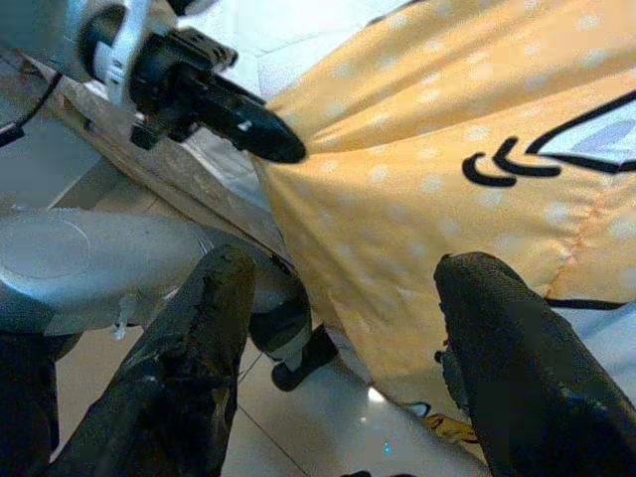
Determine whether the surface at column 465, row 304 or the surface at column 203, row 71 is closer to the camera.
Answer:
The surface at column 465, row 304 sits closer.
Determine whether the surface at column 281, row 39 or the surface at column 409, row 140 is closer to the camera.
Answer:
The surface at column 409, row 140 sits closer.
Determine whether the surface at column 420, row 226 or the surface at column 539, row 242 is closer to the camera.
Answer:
The surface at column 539, row 242 sits closer.
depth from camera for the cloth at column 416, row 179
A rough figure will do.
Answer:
It's 24 cm away.
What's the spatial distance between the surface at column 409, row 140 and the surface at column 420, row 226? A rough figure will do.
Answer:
It's about 6 cm.
